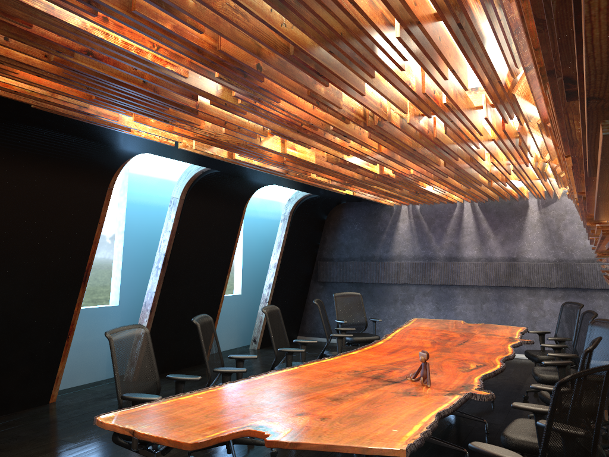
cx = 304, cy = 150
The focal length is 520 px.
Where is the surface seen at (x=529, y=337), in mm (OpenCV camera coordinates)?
(4170, 3469, 9687)

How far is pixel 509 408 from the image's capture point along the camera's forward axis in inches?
250

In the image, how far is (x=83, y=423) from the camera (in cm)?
566

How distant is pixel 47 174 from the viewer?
589 cm

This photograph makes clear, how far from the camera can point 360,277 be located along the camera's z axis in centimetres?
1143

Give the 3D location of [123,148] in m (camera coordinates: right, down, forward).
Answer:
(-2.15, -0.02, 6.18)

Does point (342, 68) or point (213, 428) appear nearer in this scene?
point (213, 428)

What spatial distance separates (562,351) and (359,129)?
4.09 meters

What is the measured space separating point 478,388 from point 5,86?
4.05m

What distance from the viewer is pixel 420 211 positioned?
11.1 metres

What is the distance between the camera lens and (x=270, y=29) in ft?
9.67

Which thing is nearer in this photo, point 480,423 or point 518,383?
point 480,423

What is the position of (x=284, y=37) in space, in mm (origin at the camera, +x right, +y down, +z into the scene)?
(-108, -610, 2816)

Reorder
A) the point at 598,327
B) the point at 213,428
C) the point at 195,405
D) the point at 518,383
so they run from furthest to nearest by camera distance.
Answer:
the point at 518,383 > the point at 598,327 > the point at 195,405 > the point at 213,428

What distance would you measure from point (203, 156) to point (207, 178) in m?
1.44

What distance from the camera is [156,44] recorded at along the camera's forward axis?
301 cm

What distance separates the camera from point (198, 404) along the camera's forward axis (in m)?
3.40

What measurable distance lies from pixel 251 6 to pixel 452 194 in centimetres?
803

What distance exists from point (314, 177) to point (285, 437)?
4919mm

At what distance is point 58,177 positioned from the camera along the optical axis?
602cm

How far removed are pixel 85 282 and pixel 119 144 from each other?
1.98 meters

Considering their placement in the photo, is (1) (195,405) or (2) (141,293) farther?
(2) (141,293)

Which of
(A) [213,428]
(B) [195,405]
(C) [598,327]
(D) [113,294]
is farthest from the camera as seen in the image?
(D) [113,294]
